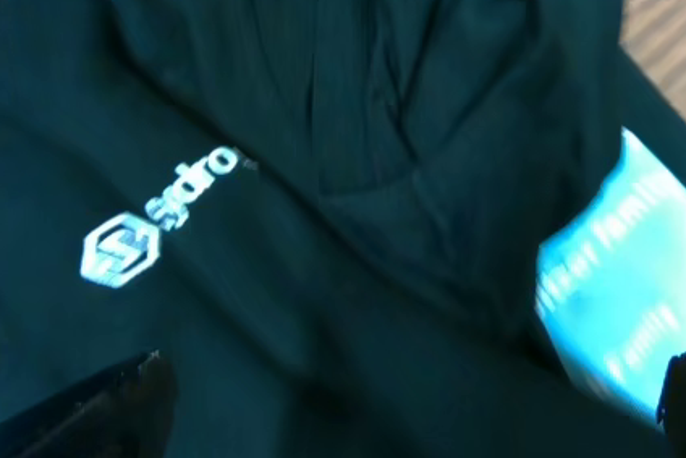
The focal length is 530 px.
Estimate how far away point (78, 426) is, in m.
0.069
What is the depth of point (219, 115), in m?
0.190
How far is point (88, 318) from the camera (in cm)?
16.5
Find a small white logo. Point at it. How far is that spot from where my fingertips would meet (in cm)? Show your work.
Where the fingertips would meet: pixel (416, 380), depth ~ 9.5 cm
Small white logo: pixel (122, 245), depth ~ 17.2 cm
Forward = object depth - fingertip depth = 17.2 - 9.5 = 7.7 cm
Right of the fingertips ~ -9.7 cm
Down from the fingertips ~ -1.6 cm
Total distance = sqrt(forward**2 + right**2 + down**2) = sqrt(7.7**2 + (-9.7)**2 + (-1.6)**2) = 12.5 cm
